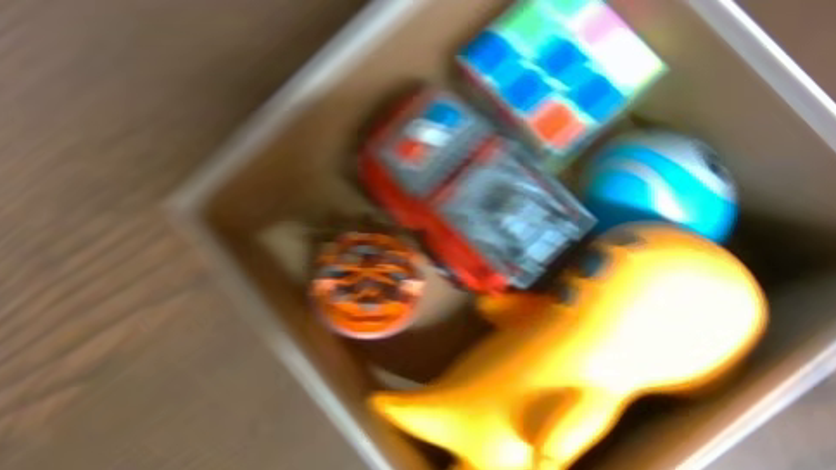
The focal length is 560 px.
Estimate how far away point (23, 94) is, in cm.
32.8
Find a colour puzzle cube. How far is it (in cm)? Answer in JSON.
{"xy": [558, 61], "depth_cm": 22.8}
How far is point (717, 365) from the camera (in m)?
0.200
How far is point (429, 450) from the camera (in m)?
0.258
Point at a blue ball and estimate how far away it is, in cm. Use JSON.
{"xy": [658, 178], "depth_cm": 22.5}
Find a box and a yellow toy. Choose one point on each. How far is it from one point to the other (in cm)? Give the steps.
Box: at (824, 232), depth ~ 21.0 cm
Yellow toy: at (652, 318), depth ~ 20.0 cm
Difference across the image ~ 7.8 cm
Depth difference = 21.0 - 20.0 = 1.0 cm
Distance = sqrt(difference across the image**2 + depth difference**2) = sqrt(7.8**2 + 1.0**2) = 7.9 cm
